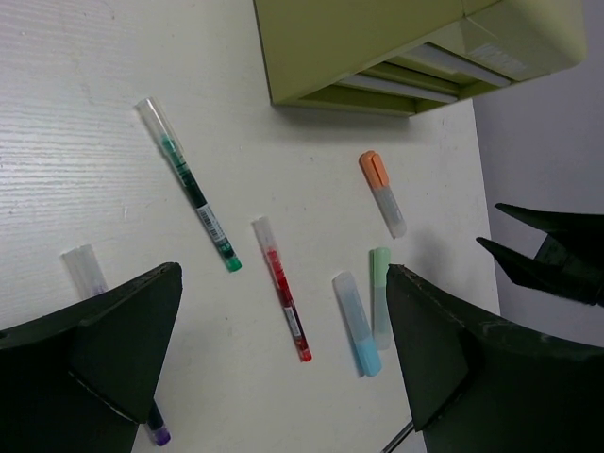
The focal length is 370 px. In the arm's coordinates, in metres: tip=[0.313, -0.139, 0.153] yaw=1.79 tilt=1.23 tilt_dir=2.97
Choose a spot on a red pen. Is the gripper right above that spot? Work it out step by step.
Red pen: at (260, 226)
Where the gripper would land: (136, 280)
Error right in the picture ~ 0.101 m
Error up in the picture ~ 0.049 m
Picture right, in the arm's axes = (cos(yaw), sin(yaw)) = (cos(1.79), sin(1.79)) = (-0.217, 0.976)
Picture up, in the arm's axes = (-sin(yaw), cos(yaw)) = (-0.976, -0.217)
Move = error right * picture right + error up * picture up = 0.101 * (-0.217, 0.976) + 0.049 * (-0.976, -0.217) = (-0.070, 0.088) m
New position = tip + move = (0.313, -0.139) + (-0.070, 0.088) = (0.243, -0.051) m
Length of the move = sqrt((-0.070)**2 + 0.088**2) = 0.112 m
Lined up (within 0.02 m)? 0.112 >= 0.02, so no
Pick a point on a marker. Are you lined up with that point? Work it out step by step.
Marker: at (149, 110)
Where the gripper would land: (136, 280)
Error right in the picture ~ -0.005 m (measured in the arm's xy plane; from this camera angle, the point appears right of the landing spot)
Error up in the picture ~ 0.115 m
Picture right, in the arm's axes = (cos(yaw), sin(yaw)) = (cos(1.79), sin(1.79)) = (-0.217, 0.976)
Picture up, in the arm's axes = (-sin(yaw), cos(yaw)) = (-0.976, -0.217)
Move = error right * picture right + error up * picture up = -0.005 * (-0.217, 0.976) + 0.115 * (-0.976, -0.217) = (-0.111, -0.030) m
New position = tip + move = (0.313, -0.139) + (-0.111, -0.030) = (0.202, -0.169) m
Length of the move = sqrt((-0.111)**2 + (-0.030)**2) = 0.115 m
Lined up (within 0.02 m)? 0.115 >= 0.02, so no
